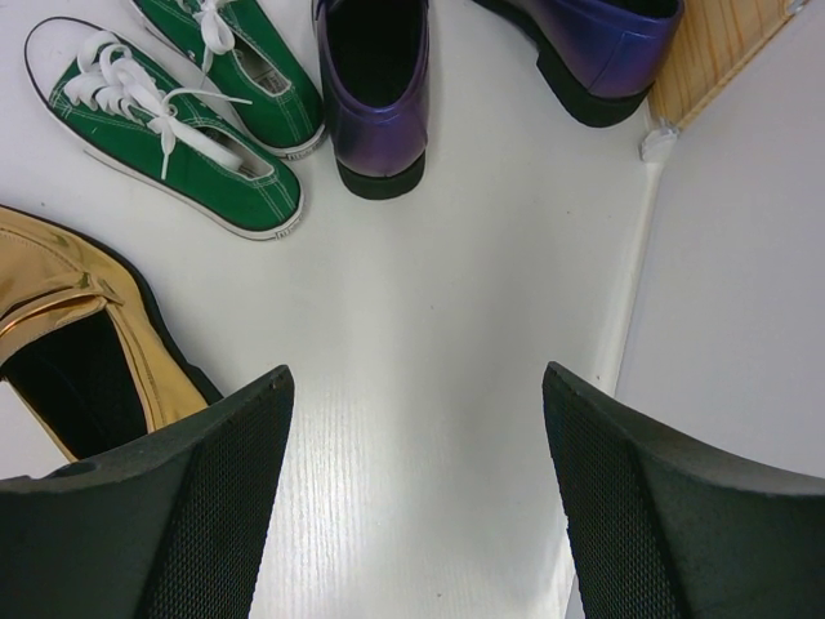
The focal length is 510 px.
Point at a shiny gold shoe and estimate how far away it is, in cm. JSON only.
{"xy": [90, 355], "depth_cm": 35.7}
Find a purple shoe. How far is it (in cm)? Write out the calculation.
Location: (374, 41)
Opposite edges: (325, 99), (428, 99)
Apparent span = 428 − 325 = 103 px
Real span ≈ 7.1 cm
Depth = focal length × real span ÷ apparent span = 510 × 7.1 ÷ 103 = 35.2 cm
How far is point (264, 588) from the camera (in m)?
0.360
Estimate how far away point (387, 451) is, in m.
0.382
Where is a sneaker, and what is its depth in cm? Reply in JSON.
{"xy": [142, 123], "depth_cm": 36.2}
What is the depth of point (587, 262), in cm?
41.6
